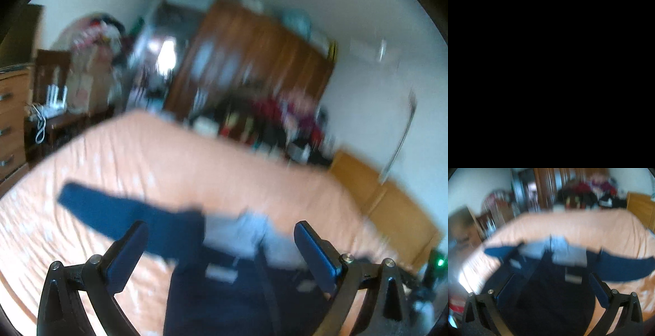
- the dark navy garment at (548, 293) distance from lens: 285 mm.
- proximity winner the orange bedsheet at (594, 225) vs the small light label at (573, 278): The small light label.
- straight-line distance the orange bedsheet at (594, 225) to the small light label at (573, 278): 580 mm.
